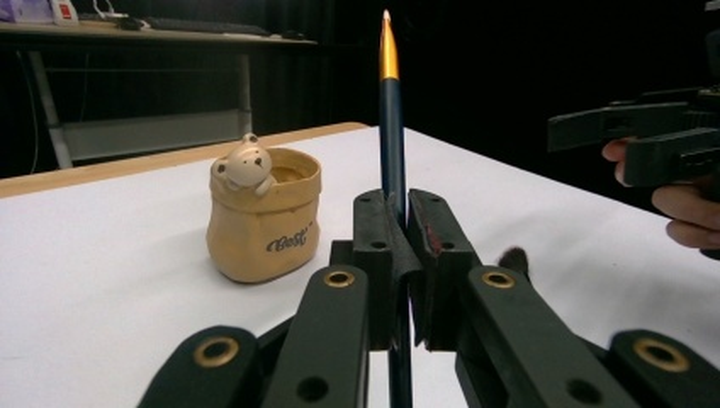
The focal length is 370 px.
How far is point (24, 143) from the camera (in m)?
1.377
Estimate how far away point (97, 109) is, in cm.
143.8
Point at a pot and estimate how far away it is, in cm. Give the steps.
Location: (264, 218)
Edges: (212, 207), (317, 210)
Size in pixels = √((317 - 212)² + (210 - 207)²) = 105 px
Actual size ≈ 7.3 cm
Depth = focal length × actual size / size in pixels = 370 × 7.3 / 105 = 25.7 cm
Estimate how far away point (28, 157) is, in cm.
141.9
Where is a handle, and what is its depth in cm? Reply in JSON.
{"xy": [391, 128], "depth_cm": 10.3}
